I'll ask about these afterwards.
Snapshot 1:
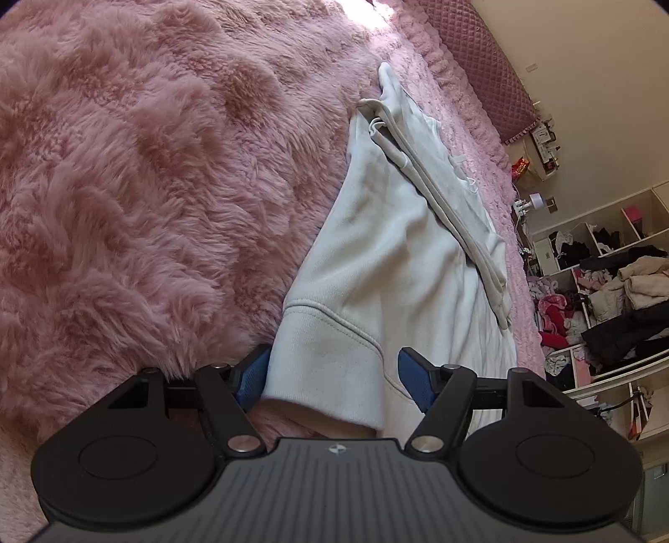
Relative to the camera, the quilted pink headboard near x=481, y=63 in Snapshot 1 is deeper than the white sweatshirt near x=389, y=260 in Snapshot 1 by 127.7cm.
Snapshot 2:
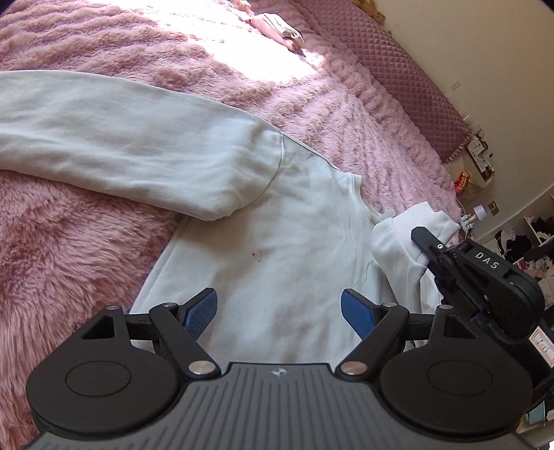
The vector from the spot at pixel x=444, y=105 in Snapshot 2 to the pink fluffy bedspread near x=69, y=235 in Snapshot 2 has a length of 216.4cm.
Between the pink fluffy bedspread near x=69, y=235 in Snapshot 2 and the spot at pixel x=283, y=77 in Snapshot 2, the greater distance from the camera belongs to the spot at pixel x=283, y=77 in Snapshot 2.
